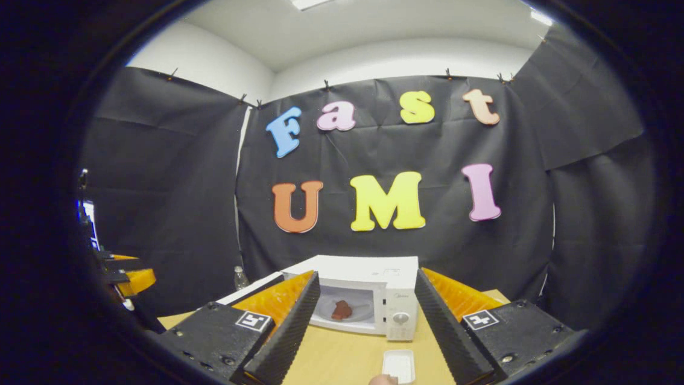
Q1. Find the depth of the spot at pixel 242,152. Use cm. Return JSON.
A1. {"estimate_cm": 121.5}

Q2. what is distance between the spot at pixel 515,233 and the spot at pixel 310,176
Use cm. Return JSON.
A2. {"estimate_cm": 120.5}

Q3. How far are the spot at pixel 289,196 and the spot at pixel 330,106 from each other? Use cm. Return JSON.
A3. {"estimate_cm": 68.1}

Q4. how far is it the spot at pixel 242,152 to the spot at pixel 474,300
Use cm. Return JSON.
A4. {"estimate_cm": 143.2}

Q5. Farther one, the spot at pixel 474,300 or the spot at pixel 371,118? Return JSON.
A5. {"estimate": "spot at pixel 371,118"}

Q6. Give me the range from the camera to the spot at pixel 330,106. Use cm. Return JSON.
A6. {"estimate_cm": 113.0}

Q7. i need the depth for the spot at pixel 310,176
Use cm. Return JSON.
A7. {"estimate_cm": 108.5}

